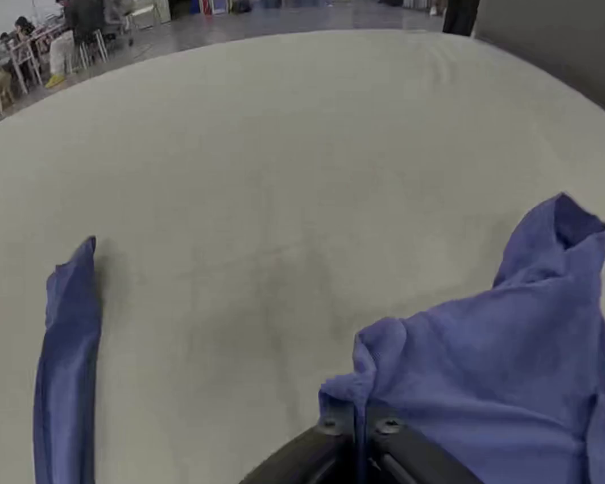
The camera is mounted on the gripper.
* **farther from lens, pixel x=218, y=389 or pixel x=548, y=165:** pixel x=548, y=165
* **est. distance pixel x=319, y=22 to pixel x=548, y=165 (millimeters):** 4374
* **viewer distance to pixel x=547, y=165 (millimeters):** 386
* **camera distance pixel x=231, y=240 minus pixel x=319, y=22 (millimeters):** -3408
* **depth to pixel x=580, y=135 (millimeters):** 465
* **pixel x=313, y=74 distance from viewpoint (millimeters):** 632
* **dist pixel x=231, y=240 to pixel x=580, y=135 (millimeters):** 675
